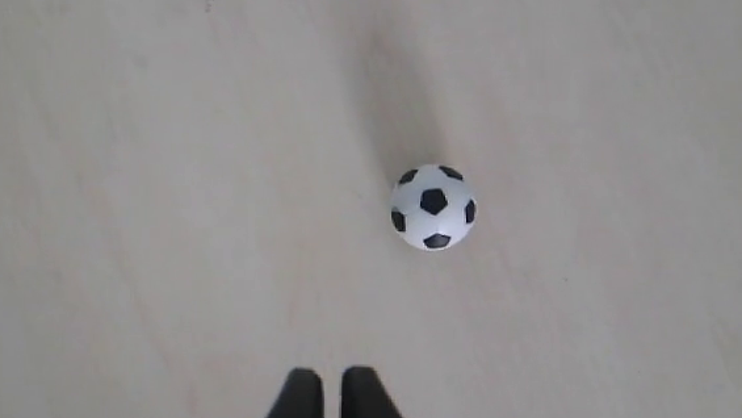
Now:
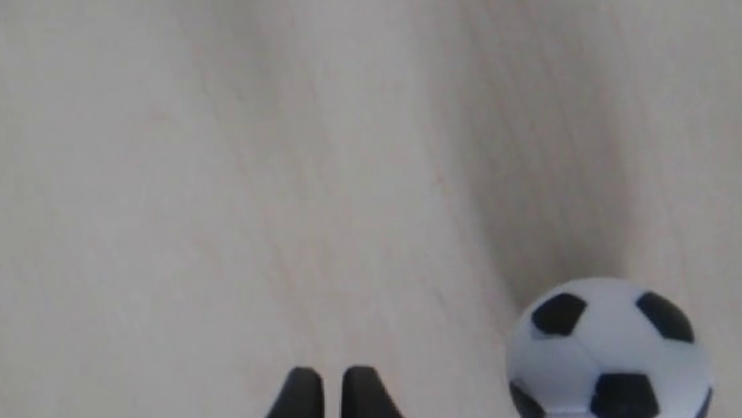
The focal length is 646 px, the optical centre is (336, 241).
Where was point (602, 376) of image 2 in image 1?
[423, 192]
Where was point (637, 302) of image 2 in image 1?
[438, 167]
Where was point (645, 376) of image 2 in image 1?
[441, 190]
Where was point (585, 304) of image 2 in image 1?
[417, 170]
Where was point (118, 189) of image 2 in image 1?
[194, 151]
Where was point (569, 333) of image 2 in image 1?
[411, 180]
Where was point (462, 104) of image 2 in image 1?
[363, 101]
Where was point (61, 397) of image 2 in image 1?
[157, 269]
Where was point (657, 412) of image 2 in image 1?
[447, 204]
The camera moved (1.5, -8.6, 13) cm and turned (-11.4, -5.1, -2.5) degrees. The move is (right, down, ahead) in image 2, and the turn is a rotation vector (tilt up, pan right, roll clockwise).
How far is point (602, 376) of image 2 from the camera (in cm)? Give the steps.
Match in image 1: (423, 192)
Lens distortion: small
With the camera's turn undone = (423, 192) rotated by (11.4, 5.1, 2.5) degrees = (492, 62)
Disparity in y = 62 − 376 = -314 px
Pixels from centre = 62 − 241 = -179 px
Depth = (focal length × move down − pixels from centre × move ahead) ÷ disparity = (646 × (-8.6) − (-179) × 13) ÷ (-314) = (-5555.6 − (-2327)) ÷ (-314) = -3228.6 ÷ (-314) = 10.3 cm
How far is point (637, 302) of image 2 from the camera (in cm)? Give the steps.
Match in image 1: (438, 167)
Lens distortion: small
With the camera's turn undone = (438, 167) rotated by (11.4, 5.1, 2.5) degrees = (510, 35)
Disparity in y = 35 − 302 = -267 px
Pixels from centre = 35 − 241 = -206 px
Depth = (focal length × move down − pixels from centre × move ahead) ÷ disparity = (646 × (-8.6) − (-206) × 13) ÷ (-267) = (-5555.6 − (-2678)) ÷ (-267) = -2877.6 ÷ (-267) = 10.8 cm
